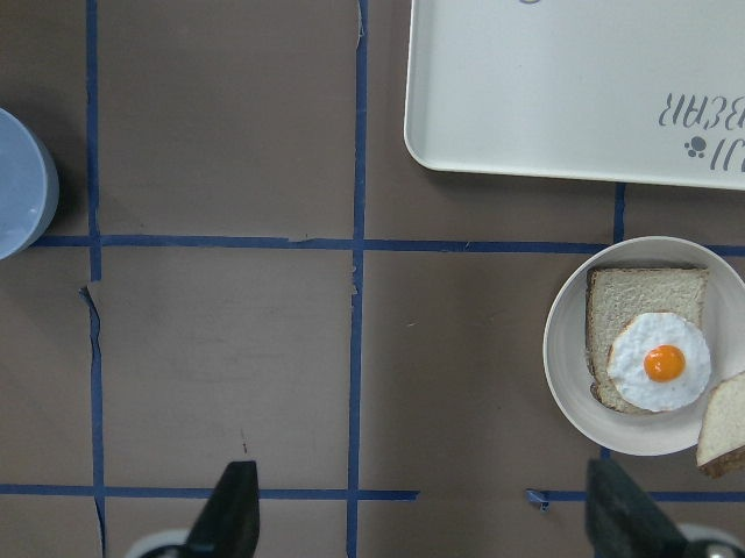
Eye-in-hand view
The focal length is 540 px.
What translation, sideways and vertical only, points the jaws at the bread at (622,293)?
=> 20.4 centimeters right, 1.0 centimeters up
